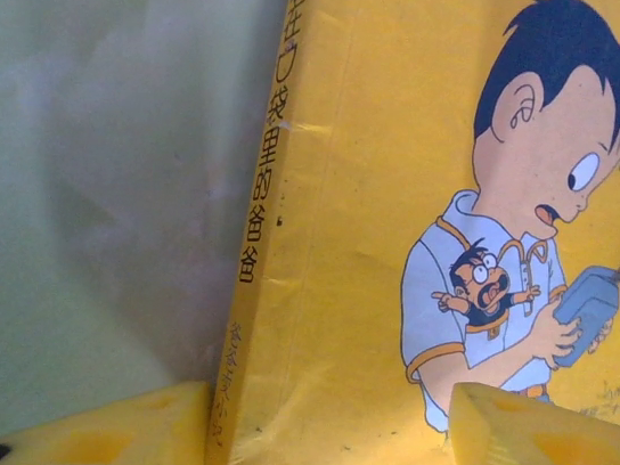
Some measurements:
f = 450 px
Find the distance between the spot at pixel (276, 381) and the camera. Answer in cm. approximately 8.6cm
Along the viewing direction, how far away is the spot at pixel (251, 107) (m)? approximately 0.089m
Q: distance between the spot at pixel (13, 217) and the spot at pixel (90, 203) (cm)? approximately 1.2cm
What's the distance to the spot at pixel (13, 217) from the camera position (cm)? approximately 7.9cm
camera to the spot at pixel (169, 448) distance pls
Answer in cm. approximately 7.1cm
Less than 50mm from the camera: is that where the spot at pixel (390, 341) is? no
